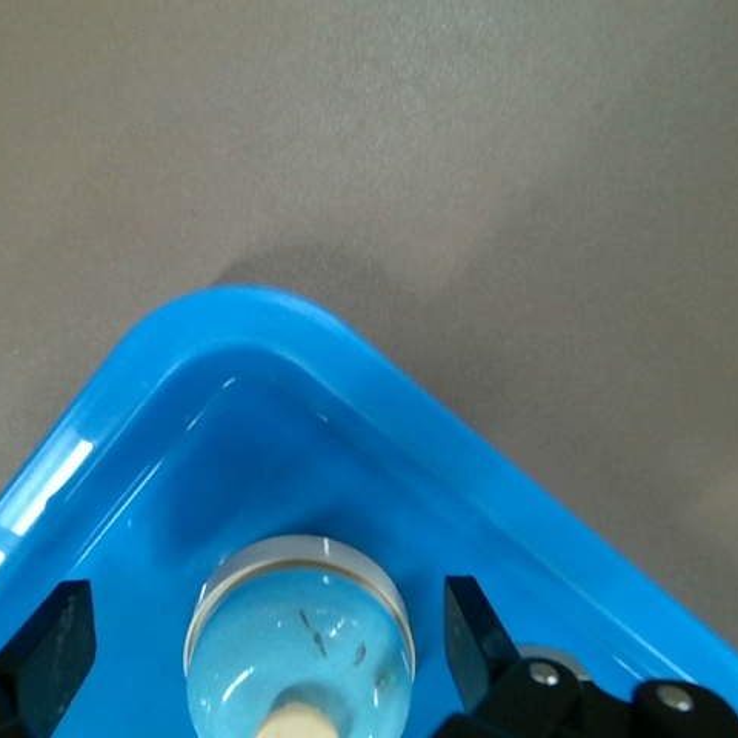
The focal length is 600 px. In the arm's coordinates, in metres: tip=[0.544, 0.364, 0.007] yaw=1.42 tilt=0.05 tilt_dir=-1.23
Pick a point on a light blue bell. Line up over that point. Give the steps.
Light blue bell: pixel (300, 629)
Where the gripper would land: (268, 588)
Gap right in the picture: about 0.010 m
Gap up in the picture: about 0.002 m
Picture right, in the arm's axes = (cos(yaw), sin(yaw)) = (cos(1.42), sin(1.42)) = (0.150, 0.989)
Picture up, in the arm's axes = (-sin(yaw), cos(yaw)) = (-0.989, 0.150)
Move = gap right * picture right + gap up * picture up = 0.010 * (0.150, 0.989) + 0.002 * (-0.989, 0.150) = (0.000, 0.010) m
Goal = tip + move = (0.544, 0.364) + (0.000, 0.010) = (0.544, 0.374) m
Length of the move = sqrt(0.000^2 + 0.010^2) = 0.010 m
Lined up before moving (within 0.02 m)? 0.010 < 0.02, so yes
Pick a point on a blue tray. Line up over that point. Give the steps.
Blue tray: pixel (272, 315)
Where the gripper would land: (268, 588)
Gap right in the picture: about 0.005 m
Gap up in the picture: about 0.076 m
Picture right, in the arm's axes = (cos(yaw), sin(yaw)) = (cos(1.42), sin(1.42)) = (0.150, 0.989)
Picture up, in the arm's axes = (-sin(yaw), cos(yaw)) = (-0.989, 0.150)
Move = gap right * picture right + gap up * picture up = 0.005 * (0.150, 0.989) + 0.076 * (-0.989, 0.150) = (-0.074, 0.016) m
Goal = tip + move = (0.544, 0.364) + (-0.074, 0.016) = (0.470, 0.380) m
Length of the move = sqrt((-0.074)^2 + 0.016^2) = 0.076 m
Lined up before moving (within 0.02 m)? 0.076 >= 0.02, so no
